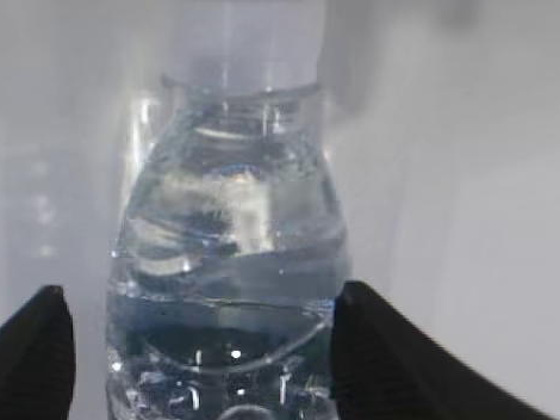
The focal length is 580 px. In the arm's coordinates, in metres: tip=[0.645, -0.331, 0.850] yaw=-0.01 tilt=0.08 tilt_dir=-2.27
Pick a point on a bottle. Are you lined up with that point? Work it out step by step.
Bottle: at (224, 400)
Where the gripper would land: (205, 186)
Error right in the image ~ 0.005 m
Error up in the image ~ -0.020 m
Image right, in the arm's axes = (cos(yaw), sin(yaw)) = (cos(-0.01), sin(-0.01)) = (1.000, -0.010)
Image up, in the arm's axes = (-sin(yaw), cos(yaw)) = (0.010, 1.000)
Move = error right * image right + error up * image up = 0.005 * (1.000, -0.010) + (-0.020) * (0.010, 1.000) = (0.005, -0.020) m
New position = tip + move = (0.645, -0.331) + (0.005, -0.020) = (0.650, -0.351) m
Distance to move = sqrt(0.005**2 + (-0.020)**2) = 0.021 m
Lined up (within 0.02 m)? 0.021 >= 0.02, so no
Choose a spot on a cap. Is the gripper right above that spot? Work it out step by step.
Cap: at (243, 39)
Where the gripper would land: (205, 186)
Error right in the image ~ 0.009 m
Error up in the image ~ 0.042 m
Image right, in the arm's axes = (cos(yaw), sin(yaw)) = (cos(-0.01), sin(-0.01)) = (1.000, -0.010)
Image up, in the arm's axes = (-sin(yaw), cos(yaw)) = (0.010, 1.000)
Move = error right * image right + error up * image up = 0.009 * (1.000, -0.010) + 0.042 * (0.010, 1.000) = (0.009, 0.042) m
New position = tip + move = (0.645, -0.331) + (0.009, 0.042) = (0.654, -0.289) m
Distance to move = sqrt(0.009**2 + 0.042**2) = 0.043 m
Lined up (within 0.02 m)? 0.043 >= 0.02, so no
